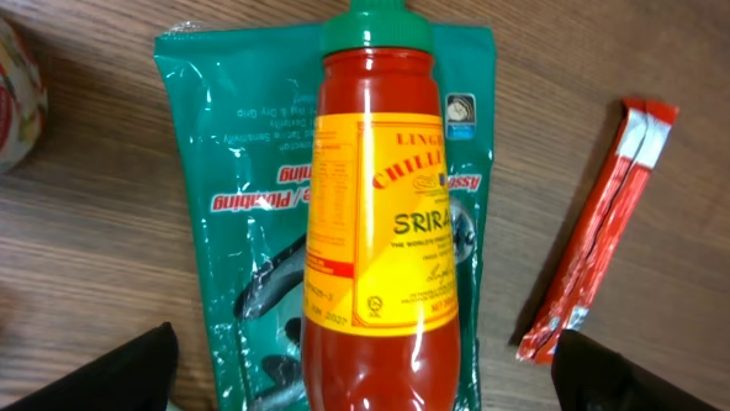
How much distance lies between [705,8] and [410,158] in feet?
0.671

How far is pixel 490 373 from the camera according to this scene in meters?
0.228

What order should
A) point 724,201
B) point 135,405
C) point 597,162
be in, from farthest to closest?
1. point 724,201
2. point 597,162
3. point 135,405

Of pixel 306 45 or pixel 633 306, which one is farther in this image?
pixel 633 306

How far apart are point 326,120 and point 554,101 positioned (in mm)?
128

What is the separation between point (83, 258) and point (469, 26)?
0.195 m

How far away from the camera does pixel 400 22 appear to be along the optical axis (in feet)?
0.432

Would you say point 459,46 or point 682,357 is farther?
point 682,357

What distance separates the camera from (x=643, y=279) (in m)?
0.240

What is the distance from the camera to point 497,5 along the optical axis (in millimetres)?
182

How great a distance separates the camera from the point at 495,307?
0.718ft

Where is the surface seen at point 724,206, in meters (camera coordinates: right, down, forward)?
(0.220, 0.001, 0.242)

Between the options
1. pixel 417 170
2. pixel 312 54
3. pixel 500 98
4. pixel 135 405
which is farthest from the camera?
pixel 500 98

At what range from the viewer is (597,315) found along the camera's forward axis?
237 millimetres

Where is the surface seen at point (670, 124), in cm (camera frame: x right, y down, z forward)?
(16.1, -4.3, 20.9)

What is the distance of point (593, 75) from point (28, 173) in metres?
0.257

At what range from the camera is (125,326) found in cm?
17.5

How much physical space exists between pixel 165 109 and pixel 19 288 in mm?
95

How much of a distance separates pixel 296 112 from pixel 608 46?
163 millimetres

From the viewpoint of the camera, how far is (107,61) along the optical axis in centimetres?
15.2

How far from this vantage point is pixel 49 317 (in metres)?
0.167

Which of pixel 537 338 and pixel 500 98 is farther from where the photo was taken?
pixel 537 338

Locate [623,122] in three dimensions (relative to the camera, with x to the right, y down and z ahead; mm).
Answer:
(133, -43, 205)
